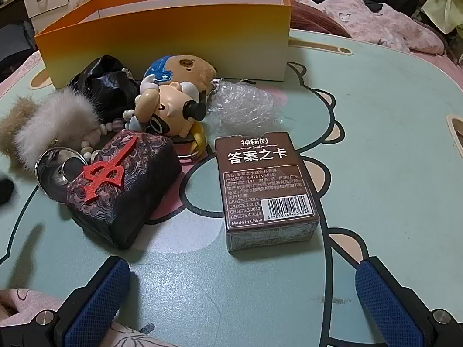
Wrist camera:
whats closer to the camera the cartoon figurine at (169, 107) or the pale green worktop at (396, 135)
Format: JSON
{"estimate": "cartoon figurine"}

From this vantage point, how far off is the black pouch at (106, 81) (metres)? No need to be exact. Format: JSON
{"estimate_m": 0.15}

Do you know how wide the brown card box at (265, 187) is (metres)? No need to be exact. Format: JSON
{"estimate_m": 0.04}

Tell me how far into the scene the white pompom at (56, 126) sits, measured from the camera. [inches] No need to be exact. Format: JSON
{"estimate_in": 5}

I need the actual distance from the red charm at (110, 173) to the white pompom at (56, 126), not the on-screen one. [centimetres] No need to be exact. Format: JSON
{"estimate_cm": 6}

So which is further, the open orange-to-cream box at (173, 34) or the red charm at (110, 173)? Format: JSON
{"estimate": "open orange-to-cream box"}

